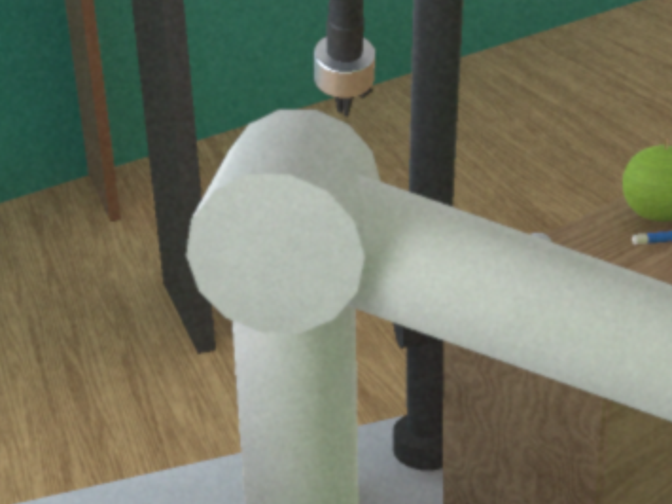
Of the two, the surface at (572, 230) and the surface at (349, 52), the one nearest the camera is the surface at (572, 230).
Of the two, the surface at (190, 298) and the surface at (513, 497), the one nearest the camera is the surface at (513, 497).
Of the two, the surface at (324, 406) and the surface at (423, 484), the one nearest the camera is the surface at (324, 406).
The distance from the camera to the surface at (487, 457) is 110cm.
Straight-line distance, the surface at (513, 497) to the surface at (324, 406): 59cm.
